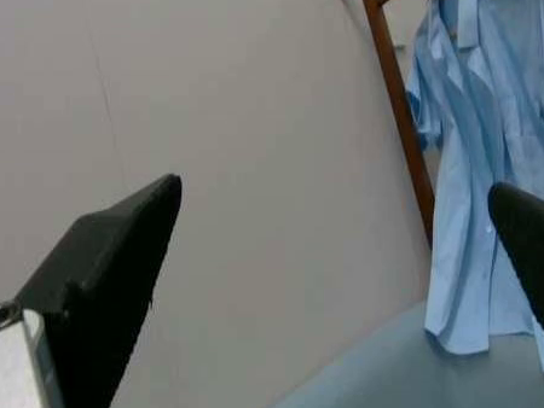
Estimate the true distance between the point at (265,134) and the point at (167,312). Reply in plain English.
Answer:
Roughly 36.2 cm.
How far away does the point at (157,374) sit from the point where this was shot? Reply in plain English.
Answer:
Around 67.0 cm.
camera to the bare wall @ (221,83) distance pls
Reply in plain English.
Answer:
Close to 86.0 cm.
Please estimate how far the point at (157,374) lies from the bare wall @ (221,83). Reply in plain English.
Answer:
Best guess: 45.9 cm.
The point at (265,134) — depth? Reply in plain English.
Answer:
It's roughly 89.0 cm from the lens.
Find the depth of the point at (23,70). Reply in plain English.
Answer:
Approximately 67.7 cm.
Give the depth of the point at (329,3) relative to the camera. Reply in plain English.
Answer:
Estimated at 106.7 cm.
